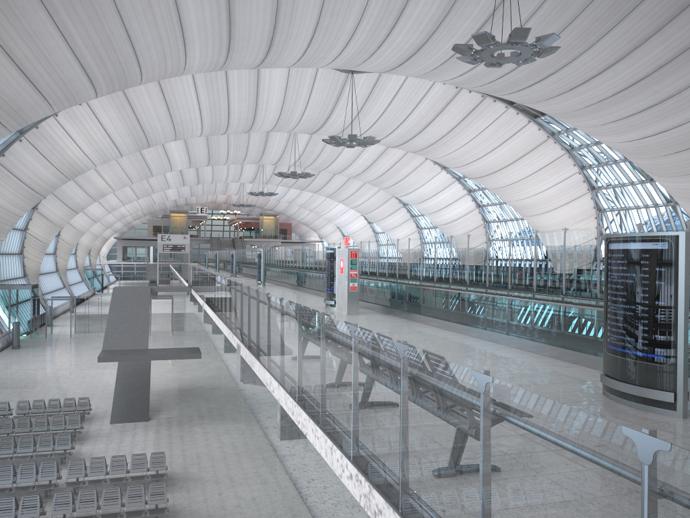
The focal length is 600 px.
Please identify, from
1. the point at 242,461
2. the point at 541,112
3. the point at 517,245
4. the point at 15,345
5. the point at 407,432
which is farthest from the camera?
the point at 541,112

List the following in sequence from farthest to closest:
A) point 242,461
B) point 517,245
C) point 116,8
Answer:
1. point 116,8
2. point 242,461
3. point 517,245

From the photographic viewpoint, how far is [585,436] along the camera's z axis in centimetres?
209

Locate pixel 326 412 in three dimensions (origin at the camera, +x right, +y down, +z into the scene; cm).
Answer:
(-17, 137, 533)

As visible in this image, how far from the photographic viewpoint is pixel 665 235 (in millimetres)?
6124

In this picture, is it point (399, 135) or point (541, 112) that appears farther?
point (399, 135)

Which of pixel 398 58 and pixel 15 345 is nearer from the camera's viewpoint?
pixel 398 58

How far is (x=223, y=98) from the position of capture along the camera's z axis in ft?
136

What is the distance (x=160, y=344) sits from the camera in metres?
43.7

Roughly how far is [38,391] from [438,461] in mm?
29775

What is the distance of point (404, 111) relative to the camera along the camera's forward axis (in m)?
45.6

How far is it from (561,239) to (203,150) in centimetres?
5264

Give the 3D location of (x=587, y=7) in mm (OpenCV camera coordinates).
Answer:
(11040, -11438, 27158)

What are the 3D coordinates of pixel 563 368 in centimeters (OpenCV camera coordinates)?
(318, 159, 870)

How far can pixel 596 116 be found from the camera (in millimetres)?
35357

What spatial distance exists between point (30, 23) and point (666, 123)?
31.8 meters

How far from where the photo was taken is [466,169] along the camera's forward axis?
5333cm

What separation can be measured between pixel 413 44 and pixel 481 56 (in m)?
7.61

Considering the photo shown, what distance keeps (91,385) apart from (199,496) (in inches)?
631

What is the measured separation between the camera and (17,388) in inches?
1141

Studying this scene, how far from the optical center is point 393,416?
150 inches

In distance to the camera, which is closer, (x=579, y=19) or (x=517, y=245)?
(x=517, y=245)

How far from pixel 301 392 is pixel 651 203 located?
46821 mm
